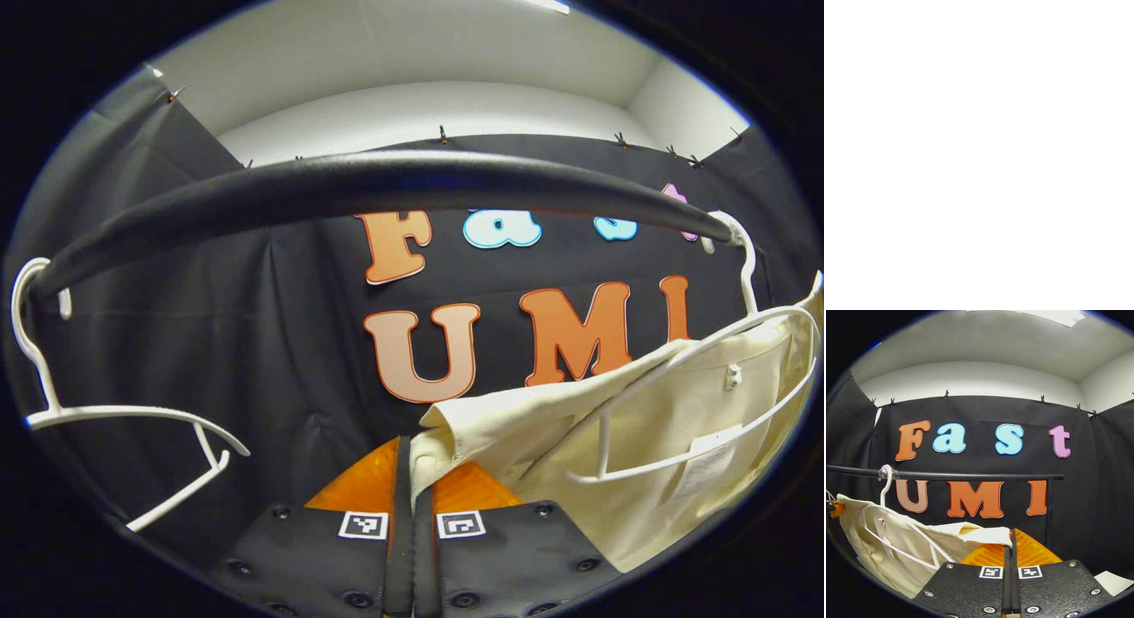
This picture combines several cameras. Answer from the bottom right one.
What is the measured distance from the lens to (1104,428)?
0.851 metres

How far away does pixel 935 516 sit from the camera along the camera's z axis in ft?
2.972

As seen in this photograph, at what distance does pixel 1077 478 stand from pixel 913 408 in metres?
1.589

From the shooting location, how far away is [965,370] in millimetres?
1206

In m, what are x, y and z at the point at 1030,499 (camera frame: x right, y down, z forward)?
(0.348, 0.286, 0.888)

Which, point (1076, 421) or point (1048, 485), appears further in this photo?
point (1076, 421)

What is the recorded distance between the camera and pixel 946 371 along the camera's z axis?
1187 millimetres

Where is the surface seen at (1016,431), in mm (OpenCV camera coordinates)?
(263, -278, 961)

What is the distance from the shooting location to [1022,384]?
3.978 feet

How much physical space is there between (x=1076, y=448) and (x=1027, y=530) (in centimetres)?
86.2

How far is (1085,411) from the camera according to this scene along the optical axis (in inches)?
38.63

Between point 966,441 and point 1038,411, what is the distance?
65.9 cm

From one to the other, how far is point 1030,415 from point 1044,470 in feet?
1.703

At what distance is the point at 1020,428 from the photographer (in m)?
0.963

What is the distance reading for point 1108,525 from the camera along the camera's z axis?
2.144 feet

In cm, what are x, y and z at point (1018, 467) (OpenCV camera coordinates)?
(26.5, 2.9, 92.4)

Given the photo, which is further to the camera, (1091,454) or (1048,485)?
(1091,454)

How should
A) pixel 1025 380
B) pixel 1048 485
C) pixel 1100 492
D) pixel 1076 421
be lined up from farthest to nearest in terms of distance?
pixel 1025 380
pixel 1076 421
pixel 1100 492
pixel 1048 485

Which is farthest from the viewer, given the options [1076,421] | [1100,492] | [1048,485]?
[1076,421]

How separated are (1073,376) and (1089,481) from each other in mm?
1959

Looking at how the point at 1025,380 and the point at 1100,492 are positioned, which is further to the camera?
the point at 1025,380

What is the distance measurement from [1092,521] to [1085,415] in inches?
46.59

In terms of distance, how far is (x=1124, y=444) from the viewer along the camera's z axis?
1.981ft
